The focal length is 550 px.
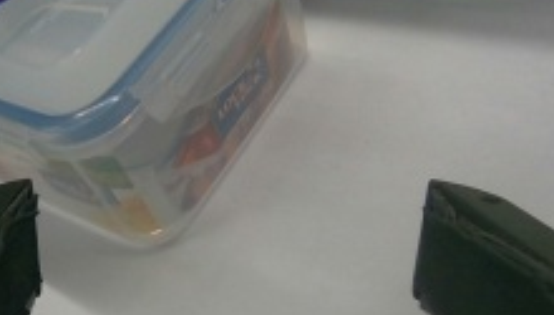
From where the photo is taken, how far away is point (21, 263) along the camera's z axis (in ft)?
0.265

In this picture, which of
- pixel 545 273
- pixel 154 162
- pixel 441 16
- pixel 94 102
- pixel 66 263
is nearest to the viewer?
pixel 545 273

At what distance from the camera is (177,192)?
0.580ft

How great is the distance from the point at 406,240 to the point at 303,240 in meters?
0.031

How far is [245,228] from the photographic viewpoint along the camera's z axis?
0.186 meters

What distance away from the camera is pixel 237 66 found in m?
0.179

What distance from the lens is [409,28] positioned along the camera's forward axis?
0.763ft

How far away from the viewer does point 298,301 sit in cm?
16.5

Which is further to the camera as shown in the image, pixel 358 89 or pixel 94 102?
pixel 358 89

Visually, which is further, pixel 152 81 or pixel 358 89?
pixel 358 89

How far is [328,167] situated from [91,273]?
0.299 ft

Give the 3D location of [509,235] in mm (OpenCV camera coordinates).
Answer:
(30, 10, 77)

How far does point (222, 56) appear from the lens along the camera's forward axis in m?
0.168

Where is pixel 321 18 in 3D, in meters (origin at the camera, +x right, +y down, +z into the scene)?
(0.018, -0.060, 0.249)

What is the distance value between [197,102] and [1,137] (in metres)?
0.058

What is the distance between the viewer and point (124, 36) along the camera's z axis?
0.503 feet

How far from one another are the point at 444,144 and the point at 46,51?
13.1 cm

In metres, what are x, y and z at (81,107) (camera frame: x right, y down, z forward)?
(-0.051, -0.013, 0.137)

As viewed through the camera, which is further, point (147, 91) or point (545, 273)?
point (147, 91)

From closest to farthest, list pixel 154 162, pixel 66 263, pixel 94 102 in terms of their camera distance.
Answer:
pixel 94 102
pixel 154 162
pixel 66 263

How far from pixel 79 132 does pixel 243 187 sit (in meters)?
0.075

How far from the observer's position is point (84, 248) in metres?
0.192

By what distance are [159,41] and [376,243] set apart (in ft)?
0.290
